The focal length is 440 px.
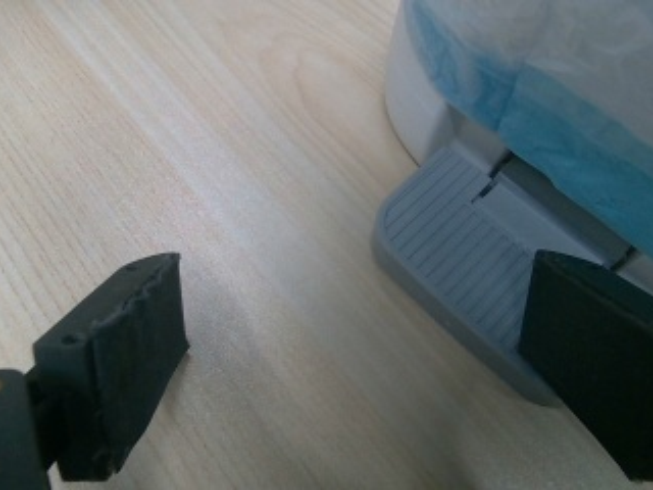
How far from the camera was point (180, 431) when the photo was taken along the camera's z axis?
92mm

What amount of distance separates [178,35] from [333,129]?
2.70 inches

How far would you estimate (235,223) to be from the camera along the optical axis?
0.395 ft

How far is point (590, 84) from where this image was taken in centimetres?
7.5

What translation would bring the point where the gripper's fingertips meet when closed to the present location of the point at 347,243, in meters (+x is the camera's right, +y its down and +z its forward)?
(0.001, -0.009, 0.010)

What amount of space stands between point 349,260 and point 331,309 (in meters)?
0.016

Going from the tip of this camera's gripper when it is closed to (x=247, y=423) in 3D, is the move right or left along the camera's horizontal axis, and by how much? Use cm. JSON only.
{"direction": "left", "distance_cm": 2.2}

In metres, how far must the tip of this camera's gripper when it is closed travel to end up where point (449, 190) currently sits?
0.036

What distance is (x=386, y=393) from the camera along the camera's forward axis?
0.103 meters

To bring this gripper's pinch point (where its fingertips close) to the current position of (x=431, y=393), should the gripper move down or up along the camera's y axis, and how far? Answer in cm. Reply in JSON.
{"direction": "down", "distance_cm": 2.6}

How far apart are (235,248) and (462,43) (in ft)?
0.233

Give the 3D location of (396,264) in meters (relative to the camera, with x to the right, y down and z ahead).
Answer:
(0.017, 0.005, 0.110)

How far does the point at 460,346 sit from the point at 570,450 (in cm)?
3.3

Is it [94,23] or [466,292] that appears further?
[94,23]

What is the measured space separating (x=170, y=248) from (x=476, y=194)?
3.17 inches

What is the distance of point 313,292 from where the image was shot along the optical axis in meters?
0.113

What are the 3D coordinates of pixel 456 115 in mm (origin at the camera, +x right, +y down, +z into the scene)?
(33, -33, 114)

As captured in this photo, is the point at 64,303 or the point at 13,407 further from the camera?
the point at 64,303

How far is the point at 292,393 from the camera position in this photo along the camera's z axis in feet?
0.327

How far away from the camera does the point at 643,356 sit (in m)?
0.064

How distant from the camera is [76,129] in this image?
0.421 ft

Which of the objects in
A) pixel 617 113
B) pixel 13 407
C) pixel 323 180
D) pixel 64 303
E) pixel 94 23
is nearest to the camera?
pixel 13 407

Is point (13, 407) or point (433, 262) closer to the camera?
point (13, 407)

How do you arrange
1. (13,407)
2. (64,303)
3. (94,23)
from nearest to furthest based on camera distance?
(13,407) → (64,303) → (94,23)

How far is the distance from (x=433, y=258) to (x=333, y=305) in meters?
0.027

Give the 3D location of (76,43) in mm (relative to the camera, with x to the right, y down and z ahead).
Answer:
(-86, -69, 148)

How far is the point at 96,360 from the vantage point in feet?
0.190
